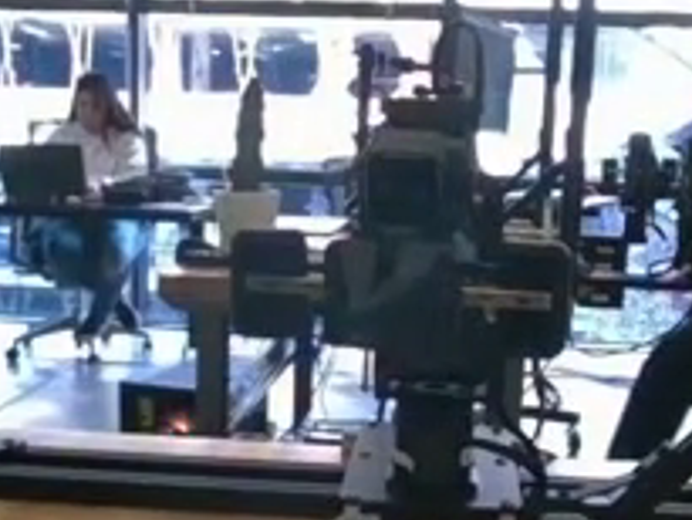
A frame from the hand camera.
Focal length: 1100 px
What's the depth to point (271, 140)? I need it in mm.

4083 millimetres

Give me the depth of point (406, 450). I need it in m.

0.768 metres

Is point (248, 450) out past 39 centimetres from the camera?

Yes

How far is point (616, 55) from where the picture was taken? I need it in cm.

386.6 centimetres

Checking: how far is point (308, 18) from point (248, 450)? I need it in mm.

3311 millimetres

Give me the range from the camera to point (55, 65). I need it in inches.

164.2 inches

